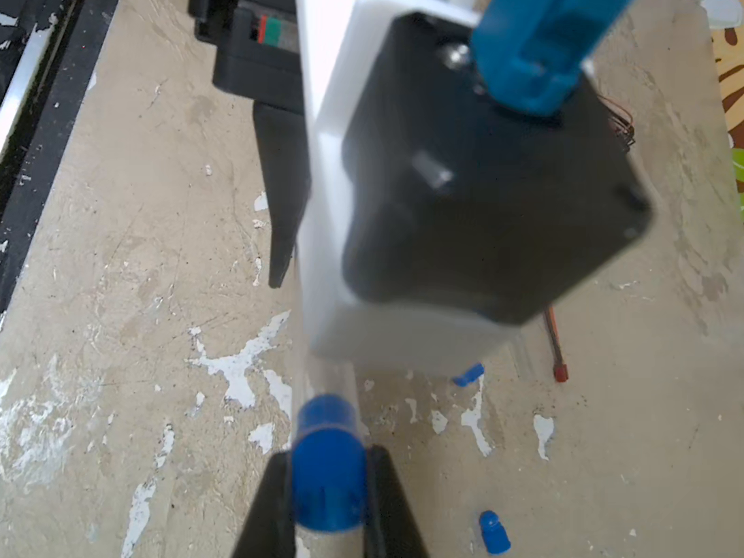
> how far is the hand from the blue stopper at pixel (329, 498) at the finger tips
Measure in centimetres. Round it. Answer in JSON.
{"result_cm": 1}
